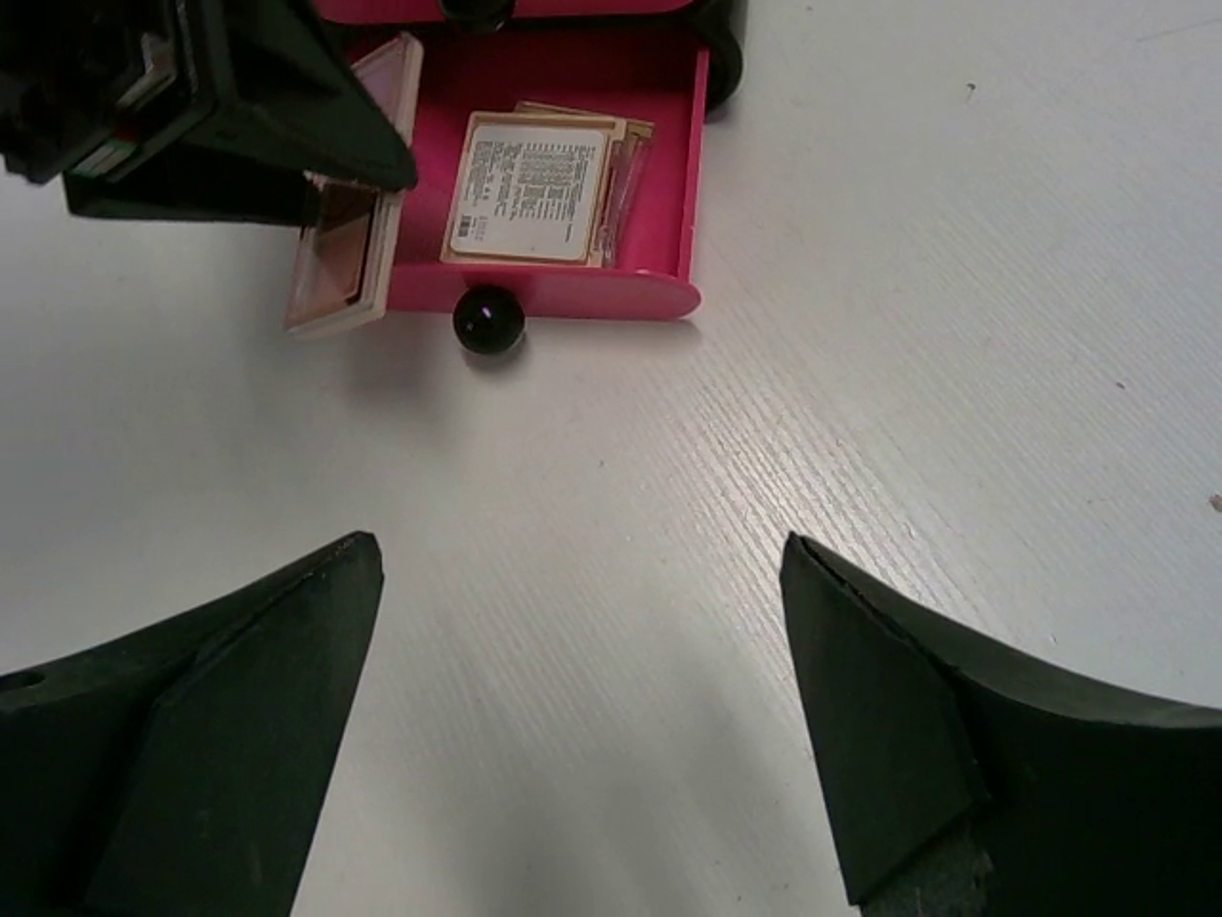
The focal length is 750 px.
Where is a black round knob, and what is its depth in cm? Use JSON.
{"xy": [487, 321], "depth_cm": 31.3}
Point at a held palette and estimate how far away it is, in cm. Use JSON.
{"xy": [342, 260], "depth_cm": 25.2}
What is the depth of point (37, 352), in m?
0.388
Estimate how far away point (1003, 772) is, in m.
0.067
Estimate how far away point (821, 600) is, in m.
0.124
